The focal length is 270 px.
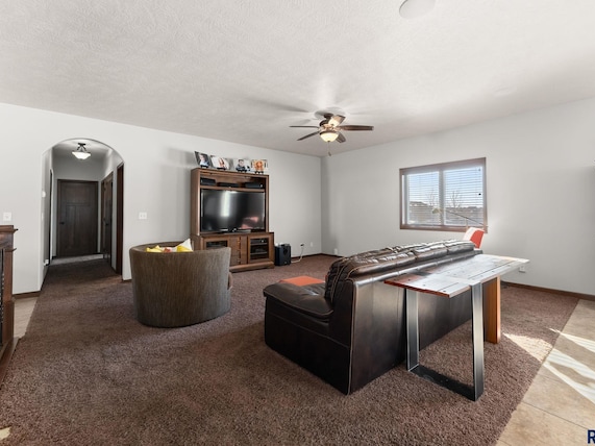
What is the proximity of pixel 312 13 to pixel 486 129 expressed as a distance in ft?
12.7

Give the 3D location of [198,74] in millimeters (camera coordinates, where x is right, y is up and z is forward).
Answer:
(-1076, 1620, 3006)

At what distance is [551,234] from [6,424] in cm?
585

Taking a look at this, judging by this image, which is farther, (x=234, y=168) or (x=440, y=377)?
(x=234, y=168)

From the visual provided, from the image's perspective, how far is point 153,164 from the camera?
493 centimetres

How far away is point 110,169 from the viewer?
242 inches

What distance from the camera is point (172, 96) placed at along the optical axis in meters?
3.55

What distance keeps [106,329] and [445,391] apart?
9.99 ft

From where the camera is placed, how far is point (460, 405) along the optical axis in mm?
1652

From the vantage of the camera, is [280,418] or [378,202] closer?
[280,418]

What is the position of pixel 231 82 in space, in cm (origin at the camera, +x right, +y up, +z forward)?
(-76, 163, 320)

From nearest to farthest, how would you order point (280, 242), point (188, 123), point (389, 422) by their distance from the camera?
1. point (389, 422)
2. point (188, 123)
3. point (280, 242)

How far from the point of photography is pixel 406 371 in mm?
2014

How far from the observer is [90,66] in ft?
9.26

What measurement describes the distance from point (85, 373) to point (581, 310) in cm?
512

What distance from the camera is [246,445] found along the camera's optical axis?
1.39 m

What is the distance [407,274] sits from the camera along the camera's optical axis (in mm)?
2006

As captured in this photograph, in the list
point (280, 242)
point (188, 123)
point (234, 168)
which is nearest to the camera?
point (188, 123)

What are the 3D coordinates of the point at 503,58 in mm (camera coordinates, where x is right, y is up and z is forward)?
(2036, 1620, 2689)

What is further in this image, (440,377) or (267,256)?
(267,256)

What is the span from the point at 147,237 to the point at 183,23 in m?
3.69

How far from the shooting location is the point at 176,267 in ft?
9.01

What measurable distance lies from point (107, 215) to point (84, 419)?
6134 millimetres
